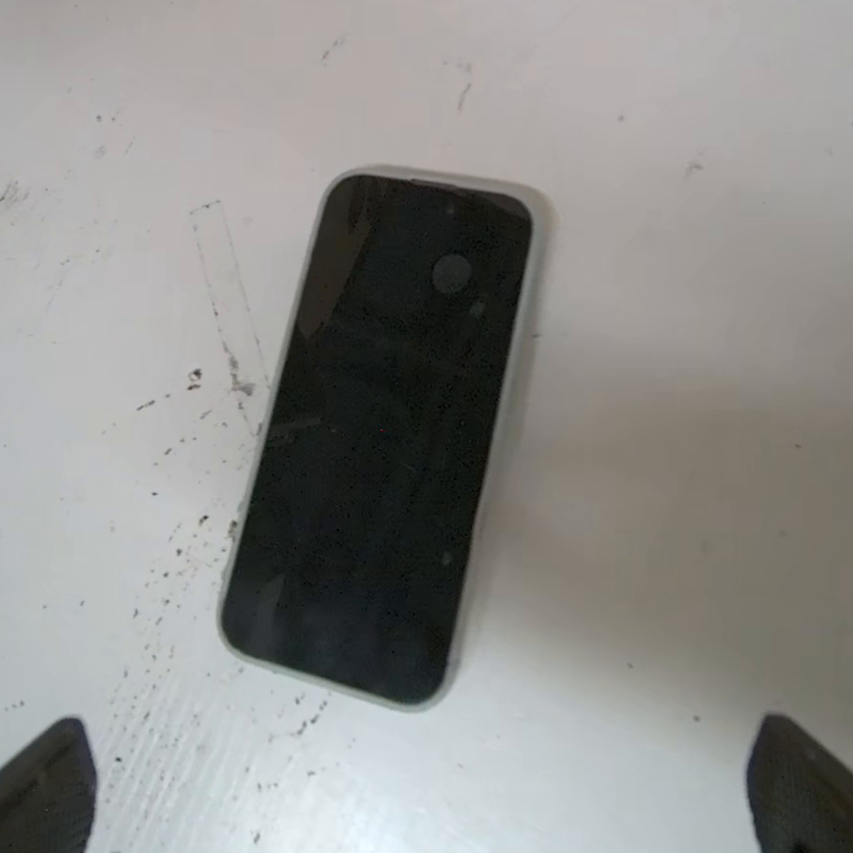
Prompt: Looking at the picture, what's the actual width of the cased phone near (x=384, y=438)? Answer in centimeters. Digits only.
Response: 7.0

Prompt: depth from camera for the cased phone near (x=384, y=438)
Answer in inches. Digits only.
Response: 7.9

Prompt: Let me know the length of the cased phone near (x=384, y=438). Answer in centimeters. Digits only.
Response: 14.8

